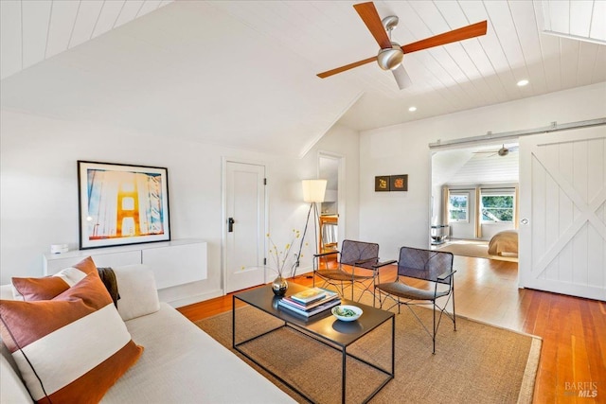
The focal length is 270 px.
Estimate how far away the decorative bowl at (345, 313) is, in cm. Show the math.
Edge pixels: (331, 311), (363, 311)
Actual span ~ 21.4 cm
Span in the image = 363 - 331 = 32 px
Depth = focal length * actual span / span in the image = 270 * 21.4 / 32 = 180.6 cm
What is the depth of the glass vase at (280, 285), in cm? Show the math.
Edge pixels: (280, 276), (280, 296)
Actual span ~ 17.2 cm
Span in the image = 296 - 276 = 20 px
Depth = focal length * actual span / span in the image = 270 * 17.2 / 20 = 232.2 cm
